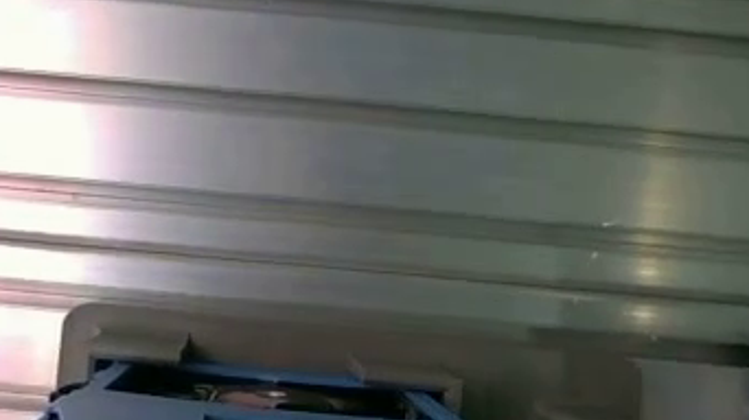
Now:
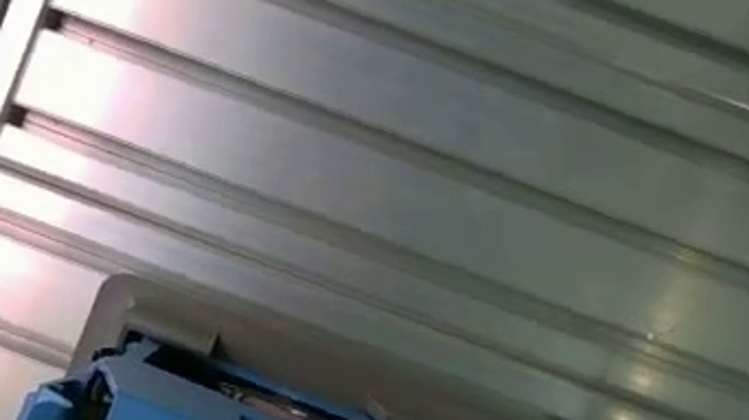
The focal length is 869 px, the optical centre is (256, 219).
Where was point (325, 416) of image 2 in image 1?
[306, 389]
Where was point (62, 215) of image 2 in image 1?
[11, 264]
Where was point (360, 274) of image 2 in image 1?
[313, 242]
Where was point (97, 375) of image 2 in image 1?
[52, 417]
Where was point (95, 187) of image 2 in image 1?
[36, 228]
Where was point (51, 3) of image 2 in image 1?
out of view
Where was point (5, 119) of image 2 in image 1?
out of view
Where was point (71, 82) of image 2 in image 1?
out of view
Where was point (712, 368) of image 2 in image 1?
[676, 240]
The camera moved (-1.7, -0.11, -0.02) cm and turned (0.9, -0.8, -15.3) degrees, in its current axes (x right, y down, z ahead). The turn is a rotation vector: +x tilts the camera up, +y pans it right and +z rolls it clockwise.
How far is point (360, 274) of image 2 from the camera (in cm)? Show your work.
Same point in image 1: (313, 242)
Lens distortion: small
Corrected for the turn = (313, 242) rotated by (-0.9, 0.8, 15.3) degrees = (315, 271)
Parallax in x = 315 − 360 = -45 px
Pixels from centre = 315 − 256 = 59 px
Depth = (focal length × move right − pixels from centre × move ahead) / parallax = (869 × (-1.7) − 59 × (-0.02)) / (-45) = (-1477.3 − (-1.18)) / (-45) = -1476.12 / (-45) = 32.8 cm
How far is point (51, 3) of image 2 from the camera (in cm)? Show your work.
Same point in image 1: out of view, so can't triangulate
Depth ≈ 33.2 cm
